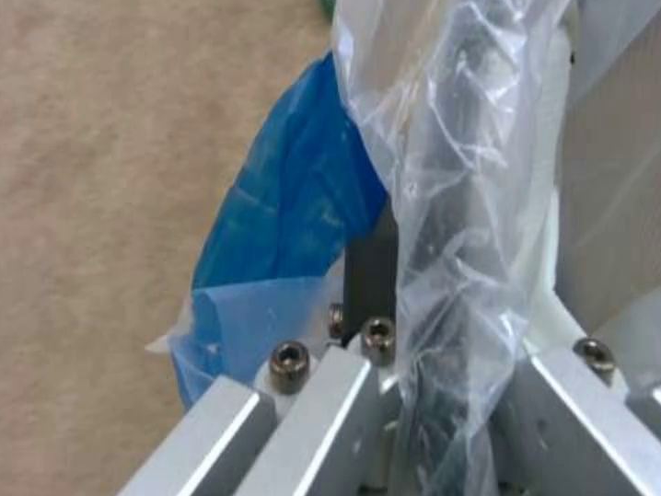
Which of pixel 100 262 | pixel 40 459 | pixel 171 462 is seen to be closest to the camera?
pixel 171 462

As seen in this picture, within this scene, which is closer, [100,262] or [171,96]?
[100,262]

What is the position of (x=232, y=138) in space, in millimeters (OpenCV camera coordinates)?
(-101, -86, 477)

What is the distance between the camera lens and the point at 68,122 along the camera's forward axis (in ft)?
1.567

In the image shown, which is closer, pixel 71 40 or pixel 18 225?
pixel 18 225

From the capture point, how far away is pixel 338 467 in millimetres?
77

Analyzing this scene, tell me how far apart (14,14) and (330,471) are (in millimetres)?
603

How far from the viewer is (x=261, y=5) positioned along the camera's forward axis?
1.729ft

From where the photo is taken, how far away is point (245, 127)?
0.481 meters

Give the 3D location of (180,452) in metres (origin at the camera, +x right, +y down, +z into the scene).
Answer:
(-0.024, 0.024, 0.074)

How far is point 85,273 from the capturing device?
43.4 cm

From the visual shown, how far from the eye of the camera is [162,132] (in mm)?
477

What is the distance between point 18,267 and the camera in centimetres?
43.4

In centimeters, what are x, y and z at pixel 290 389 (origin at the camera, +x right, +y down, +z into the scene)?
(-0.8, 2.2, 9.4)

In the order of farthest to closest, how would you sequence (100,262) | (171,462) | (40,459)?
(100,262), (40,459), (171,462)

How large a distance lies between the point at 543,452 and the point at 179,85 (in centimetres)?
48.5

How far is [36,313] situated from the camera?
0.423 m

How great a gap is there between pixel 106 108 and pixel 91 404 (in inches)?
8.95

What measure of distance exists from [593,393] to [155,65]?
514 millimetres

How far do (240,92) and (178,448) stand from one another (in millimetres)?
450

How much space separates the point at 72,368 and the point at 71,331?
0.99 inches

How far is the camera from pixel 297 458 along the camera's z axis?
2.80 inches

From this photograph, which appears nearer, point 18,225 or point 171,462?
point 171,462
